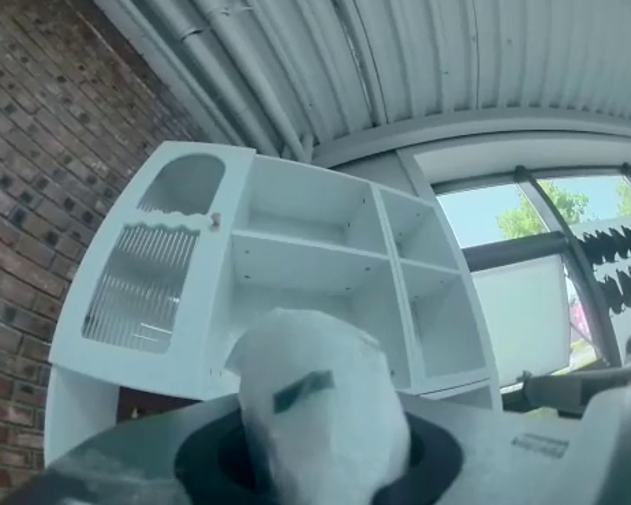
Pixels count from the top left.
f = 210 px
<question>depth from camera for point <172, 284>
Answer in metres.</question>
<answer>0.307 m</answer>
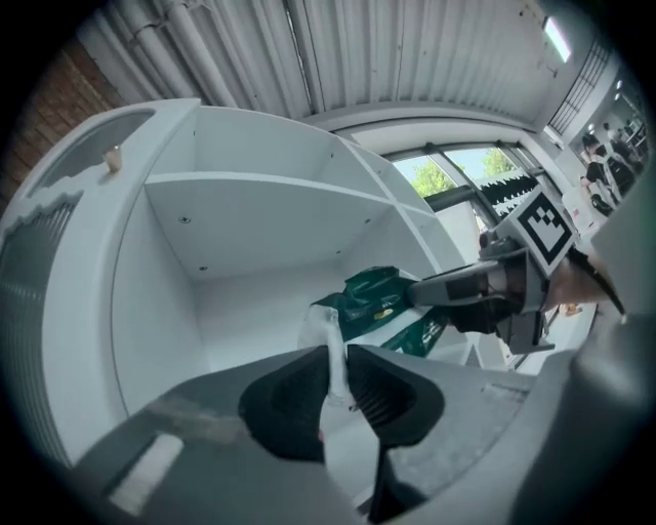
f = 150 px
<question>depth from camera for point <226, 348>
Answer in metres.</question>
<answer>0.236 m</answer>
